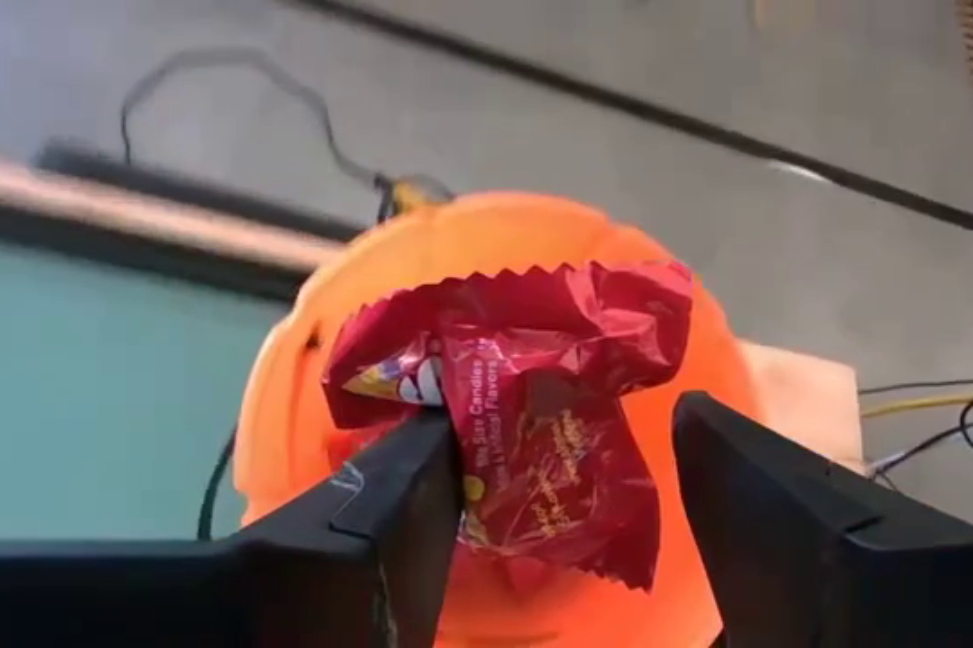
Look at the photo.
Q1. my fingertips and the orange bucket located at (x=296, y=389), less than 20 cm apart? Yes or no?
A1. Yes.

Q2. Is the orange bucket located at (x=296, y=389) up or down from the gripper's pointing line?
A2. Down.

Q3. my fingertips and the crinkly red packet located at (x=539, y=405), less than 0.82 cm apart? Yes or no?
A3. No.

